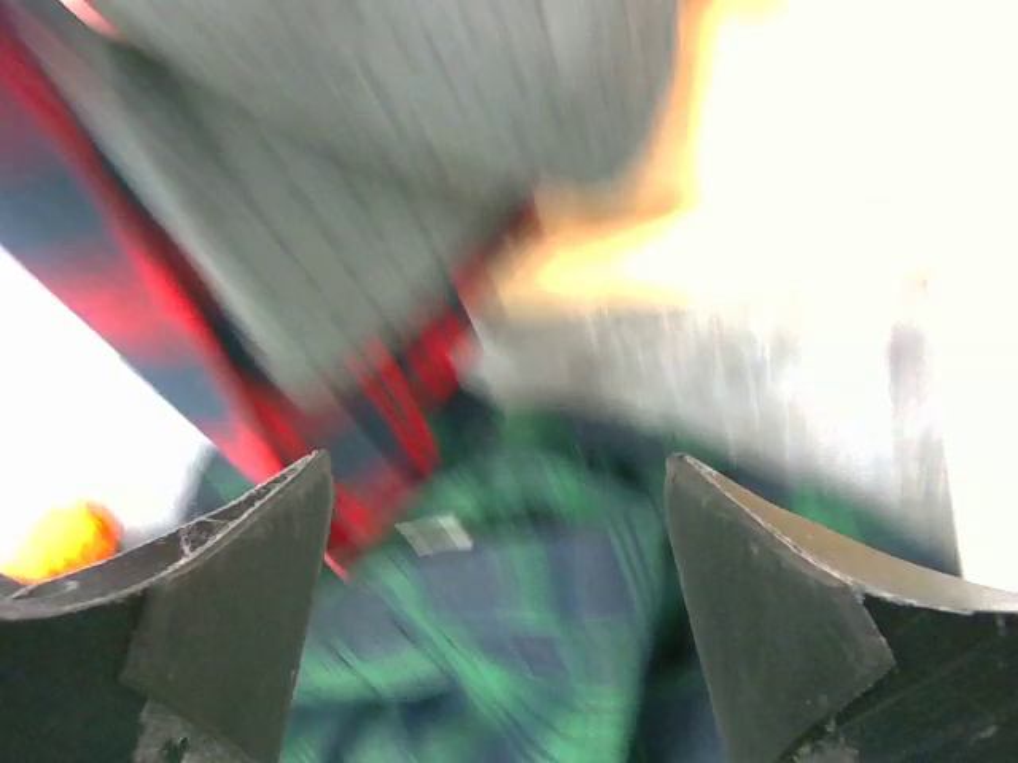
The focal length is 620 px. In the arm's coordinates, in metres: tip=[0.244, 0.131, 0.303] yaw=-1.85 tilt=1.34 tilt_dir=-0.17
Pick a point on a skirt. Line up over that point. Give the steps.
Skirt: at (524, 636)
Spot straight below the gripper: (660, 565)
Offset right in the picture ≈ -0.073 m
Offset up in the picture ≈ -0.026 m
Picture right, in the arm's axes = (cos(yaw), sin(yaw)) = (cos(-1.85), sin(-1.85)) = (-0.276, -0.961)
Picture up, in the arm's axes = (-sin(yaw), cos(yaw)) = (0.961, -0.276)
Move = offset right × picture right + offset up × picture up = -0.073 × (-0.276, -0.961) + (-0.026) × (0.961, -0.276) = (-0.005, 0.077) m
Target = tip + move = (0.244, 0.131) + (-0.005, 0.077) = (0.239, 0.208) m
Length of the move = √((-0.005)² + 0.077²) = 0.077 m
Lined up before moving (within 0.02 m)? 0.077 ≥ 0.02, so no
